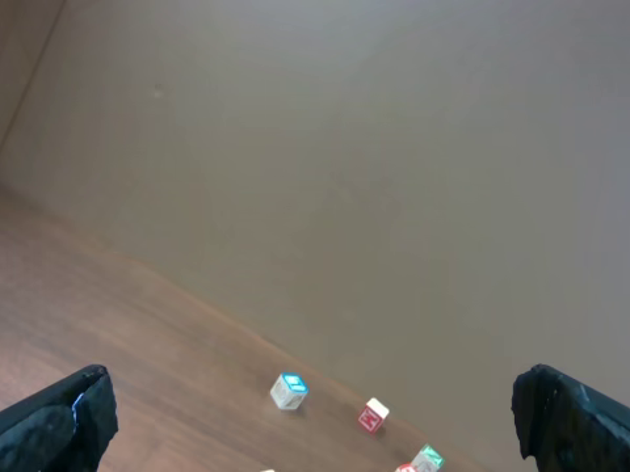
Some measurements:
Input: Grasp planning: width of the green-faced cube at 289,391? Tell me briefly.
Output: Approximately 0.038 m.
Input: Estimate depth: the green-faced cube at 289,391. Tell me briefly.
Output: The depth is 0.515 m.
